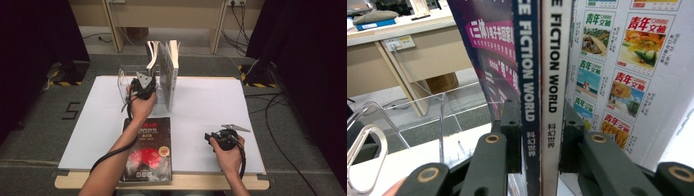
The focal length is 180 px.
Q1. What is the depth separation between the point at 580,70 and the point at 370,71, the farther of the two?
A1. 1130 mm

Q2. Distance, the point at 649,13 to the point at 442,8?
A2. 1633 mm

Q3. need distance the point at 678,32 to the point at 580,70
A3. 71 mm

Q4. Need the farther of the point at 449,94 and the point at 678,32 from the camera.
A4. the point at 449,94

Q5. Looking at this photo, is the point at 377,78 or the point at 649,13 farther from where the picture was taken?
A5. the point at 377,78

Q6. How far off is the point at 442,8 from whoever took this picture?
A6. 1414 mm

